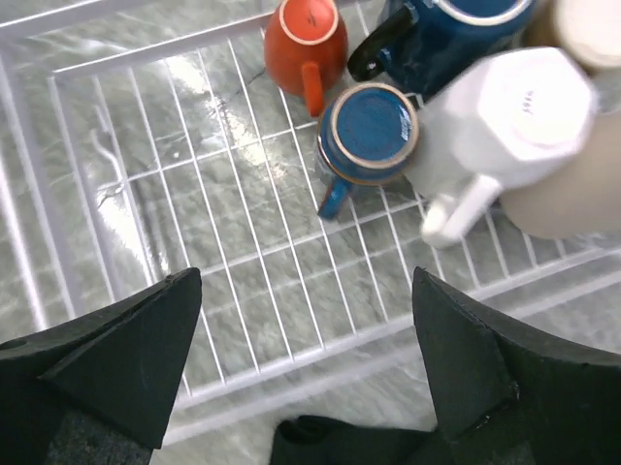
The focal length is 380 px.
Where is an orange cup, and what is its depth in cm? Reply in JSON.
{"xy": [307, 33], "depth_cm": 24.1}
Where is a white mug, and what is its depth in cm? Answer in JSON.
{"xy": [511, 120], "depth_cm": 19.1}
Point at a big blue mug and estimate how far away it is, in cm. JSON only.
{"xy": [423, 41], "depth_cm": 23.9}
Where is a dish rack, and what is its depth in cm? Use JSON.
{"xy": [335, 307], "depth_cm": 33.8}
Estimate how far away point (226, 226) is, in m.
0.333
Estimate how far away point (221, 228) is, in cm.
33.3
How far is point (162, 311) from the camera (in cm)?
11.3
